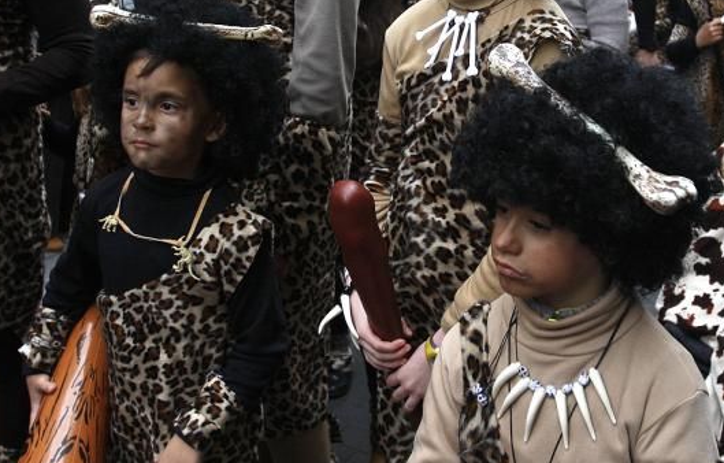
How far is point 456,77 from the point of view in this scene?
7.95ft

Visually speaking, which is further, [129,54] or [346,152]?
[346,152]

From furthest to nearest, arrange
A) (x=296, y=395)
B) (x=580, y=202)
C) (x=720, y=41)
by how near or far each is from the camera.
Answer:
(x=720, y=41), (x=296, y=395), (x=580, y=202)

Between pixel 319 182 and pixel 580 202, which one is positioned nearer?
pixel 580 202

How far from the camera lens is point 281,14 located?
2.72 m

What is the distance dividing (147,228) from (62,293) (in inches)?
12.6

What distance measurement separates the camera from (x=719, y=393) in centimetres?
231

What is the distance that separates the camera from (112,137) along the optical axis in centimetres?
280

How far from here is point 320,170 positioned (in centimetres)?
275

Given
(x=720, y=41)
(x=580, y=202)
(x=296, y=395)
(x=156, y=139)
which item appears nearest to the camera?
(x=580, y=202)

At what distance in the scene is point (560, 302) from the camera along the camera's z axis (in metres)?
1.90

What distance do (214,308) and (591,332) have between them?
902 mm

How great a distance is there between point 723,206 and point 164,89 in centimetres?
133

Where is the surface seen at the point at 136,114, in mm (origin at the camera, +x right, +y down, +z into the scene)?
(-500, -264, 2374)

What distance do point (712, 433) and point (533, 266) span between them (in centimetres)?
43

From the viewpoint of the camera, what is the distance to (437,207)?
251 centimetres

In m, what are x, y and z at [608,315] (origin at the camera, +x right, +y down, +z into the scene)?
(0.44, 0.15, 1.88)

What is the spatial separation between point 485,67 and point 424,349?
2.19 feet

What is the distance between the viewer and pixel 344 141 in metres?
2.82

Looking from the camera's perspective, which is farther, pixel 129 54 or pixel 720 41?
pixel 720 41

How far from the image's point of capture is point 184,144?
2.40 metres

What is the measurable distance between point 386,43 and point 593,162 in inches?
38.8

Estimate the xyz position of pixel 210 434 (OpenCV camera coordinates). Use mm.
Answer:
(-315, 423, 2305)
